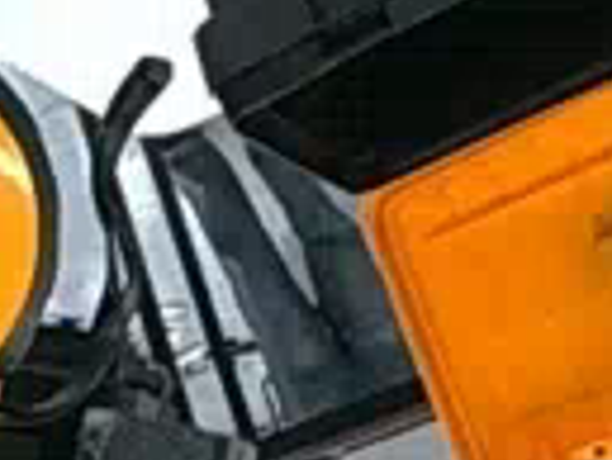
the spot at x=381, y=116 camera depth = 0.559 metres.
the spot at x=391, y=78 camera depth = 0.561 metres.
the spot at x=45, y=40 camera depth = 0.587 metres.
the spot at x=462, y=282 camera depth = 0.585 metres.
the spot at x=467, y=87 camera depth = 0.547 metres.
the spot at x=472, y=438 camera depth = 0.549 metres.
